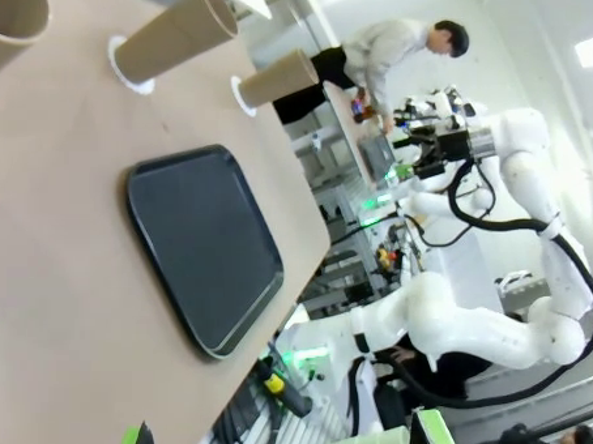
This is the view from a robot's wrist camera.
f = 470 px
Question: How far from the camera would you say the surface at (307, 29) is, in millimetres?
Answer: 3884 mm.

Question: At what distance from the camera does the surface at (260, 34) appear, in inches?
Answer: 155.4 in.

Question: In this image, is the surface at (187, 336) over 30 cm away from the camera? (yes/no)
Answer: Yes.

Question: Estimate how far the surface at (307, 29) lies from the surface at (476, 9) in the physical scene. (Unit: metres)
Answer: 2.312 m.

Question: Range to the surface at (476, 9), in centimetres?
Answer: 483.7 cm.

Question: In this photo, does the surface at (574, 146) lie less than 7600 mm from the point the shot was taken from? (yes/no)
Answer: Yes.

